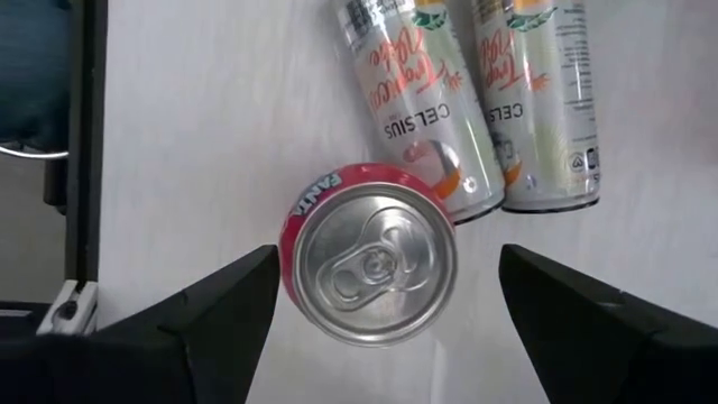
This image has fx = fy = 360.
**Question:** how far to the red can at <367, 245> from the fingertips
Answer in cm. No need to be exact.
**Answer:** about 2 cm

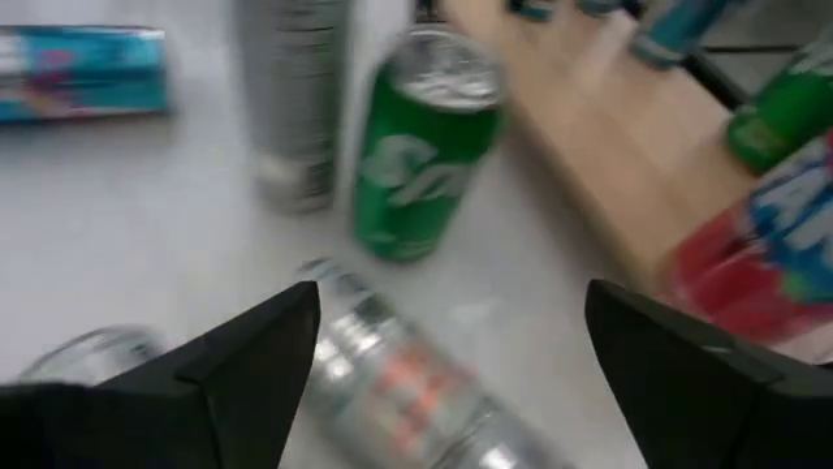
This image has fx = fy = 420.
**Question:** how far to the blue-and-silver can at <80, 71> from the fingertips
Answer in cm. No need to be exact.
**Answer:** about 27 cm

